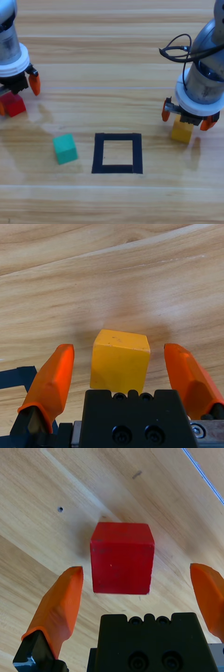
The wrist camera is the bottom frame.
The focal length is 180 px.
### To pick up the red cube at [122, 558], how wide is it across?
About 39 mm

### Range to the red cube at [122, 558]?
About 116 mm

